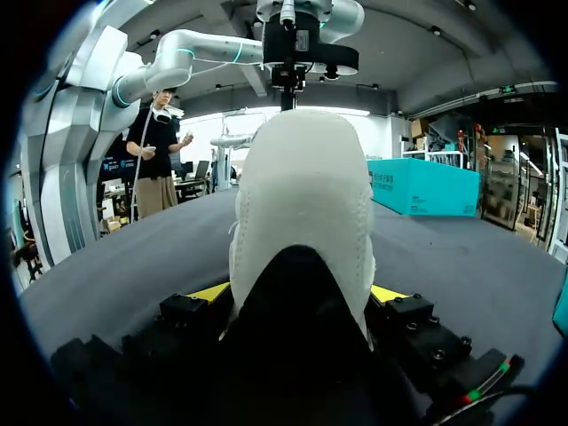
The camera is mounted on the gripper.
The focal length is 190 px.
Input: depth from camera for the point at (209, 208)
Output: 473 mm.
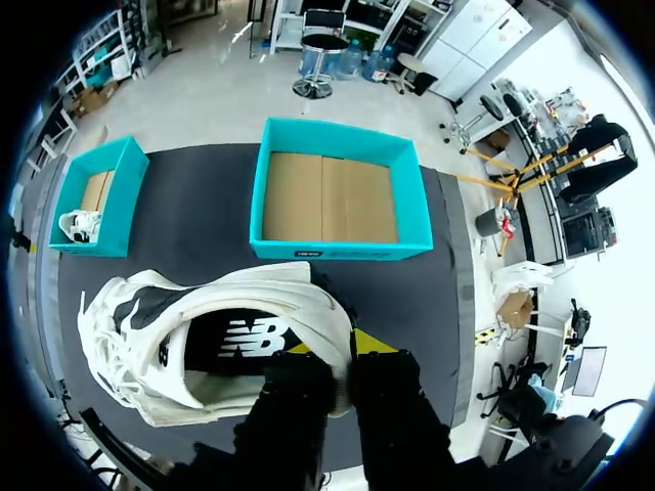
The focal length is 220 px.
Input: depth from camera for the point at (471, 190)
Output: 1855 mm.
